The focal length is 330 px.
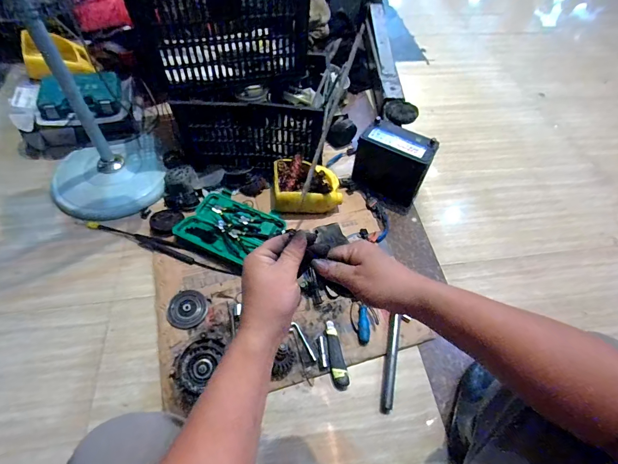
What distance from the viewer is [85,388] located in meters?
0.799

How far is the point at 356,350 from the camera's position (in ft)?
2.855

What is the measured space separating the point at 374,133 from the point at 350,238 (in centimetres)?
35.5

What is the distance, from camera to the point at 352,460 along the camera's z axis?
0.734 meters

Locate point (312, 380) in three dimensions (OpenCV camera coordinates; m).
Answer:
(0.008, 0.367, 0.822)

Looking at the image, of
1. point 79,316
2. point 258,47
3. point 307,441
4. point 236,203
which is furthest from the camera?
point 236,203

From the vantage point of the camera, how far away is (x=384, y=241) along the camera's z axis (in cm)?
107.5

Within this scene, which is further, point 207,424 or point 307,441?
point 307,441

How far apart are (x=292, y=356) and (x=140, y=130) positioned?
41.39 inches

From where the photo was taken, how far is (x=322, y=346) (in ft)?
2.848

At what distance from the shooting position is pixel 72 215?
3.569 ft

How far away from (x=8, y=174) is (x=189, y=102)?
753mm

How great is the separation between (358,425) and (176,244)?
0.703 meters

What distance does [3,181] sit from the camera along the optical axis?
1181 millimetres

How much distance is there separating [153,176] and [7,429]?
771 millimetres

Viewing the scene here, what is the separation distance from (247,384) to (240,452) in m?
0.055

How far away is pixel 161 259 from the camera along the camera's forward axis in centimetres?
99.1

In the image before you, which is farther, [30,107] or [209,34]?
[30,107]

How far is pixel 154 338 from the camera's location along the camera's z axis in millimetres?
861

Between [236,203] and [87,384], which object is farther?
[236,203]

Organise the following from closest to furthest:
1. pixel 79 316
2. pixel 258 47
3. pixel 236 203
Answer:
pixel 79 316
pixel 258 47
pixel 236 203

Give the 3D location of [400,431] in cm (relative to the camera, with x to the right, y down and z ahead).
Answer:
(21.4, 46.3, 77.3)

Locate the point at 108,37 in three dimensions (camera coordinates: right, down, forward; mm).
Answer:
(-742, -720, 1233)
